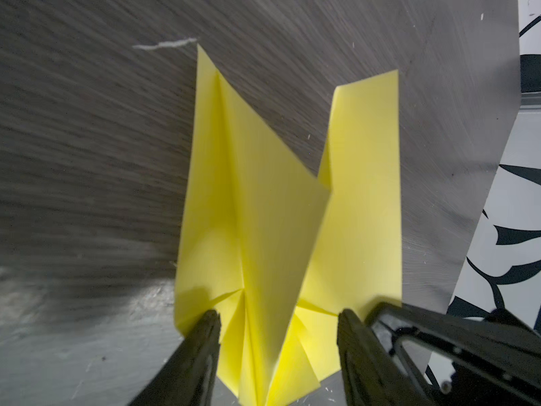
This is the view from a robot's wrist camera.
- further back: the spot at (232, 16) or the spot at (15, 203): the spot at (232, 16)
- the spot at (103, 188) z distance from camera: 0.084 meters
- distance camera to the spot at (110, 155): 0.083 meters
